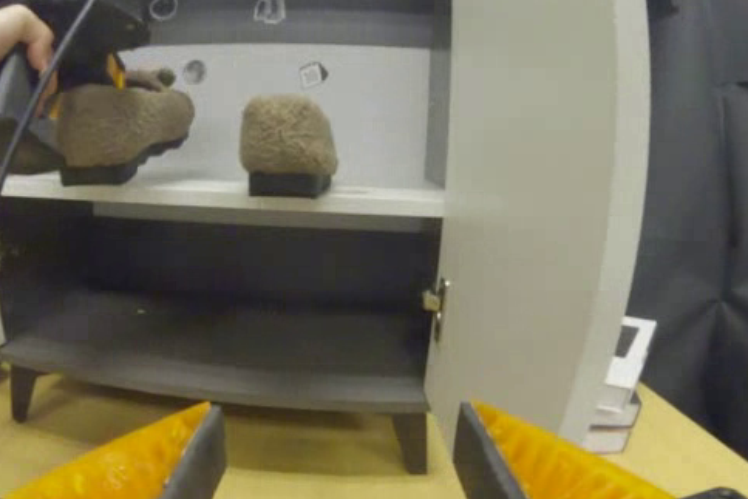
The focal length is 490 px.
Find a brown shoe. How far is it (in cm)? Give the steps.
Location: (283, 124)
Endpoints: (240, 145), (334, 145)
Apparent size = 334 − 240 = 94 px
Physical size ≈ 7.2 cm
Depth = focal length × physical size / apparent size = 490 × 7.2 / 94 = 37.5 cm
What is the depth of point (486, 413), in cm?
13.6
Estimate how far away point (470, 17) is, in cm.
31.9
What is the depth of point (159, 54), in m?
0.65
